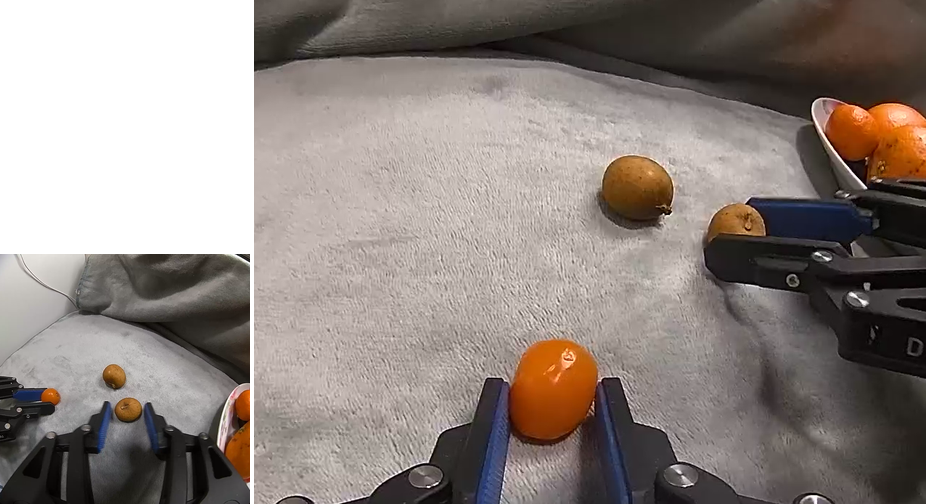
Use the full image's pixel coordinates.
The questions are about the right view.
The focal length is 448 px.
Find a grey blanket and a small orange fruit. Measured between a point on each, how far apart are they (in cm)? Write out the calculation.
Grey blanket: at (308, 229), depth: about 14.4 cm
Small orange fruit: at (553, 390), depth: about 11.2 cm
Offset in the image plane: about 10.0 cm
Depth offset = 14.4 - 11.2 = 3.2 cm
Straight-line distance = sqrt(offset in the image plane^2 + depth offset^2) = sqrt(10.0^2 + 3.2^2) = 10.5 cm
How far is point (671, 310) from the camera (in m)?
0.16
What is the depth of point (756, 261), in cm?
14.7
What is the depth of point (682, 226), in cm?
18.7
